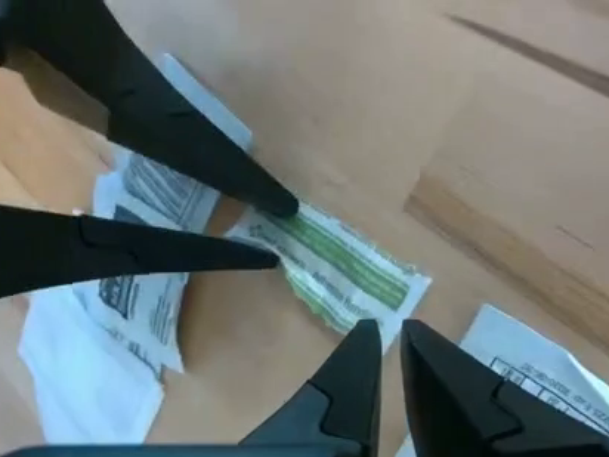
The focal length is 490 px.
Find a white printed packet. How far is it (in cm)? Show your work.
Pixel: (354, 286)
Endpoints: (303, 299), (348, 227)
Apparent size = √((348 − 303)² + (299 − 227)²) = 85 px
Physical size ≈ 2.4 cm
Distance from the camera = focal length × physical size / apparent size = 490 × 2.4 / 85 = 13.8 cm
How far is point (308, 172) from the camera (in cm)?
13.4
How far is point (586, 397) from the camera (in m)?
0.10
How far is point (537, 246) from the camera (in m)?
0.10
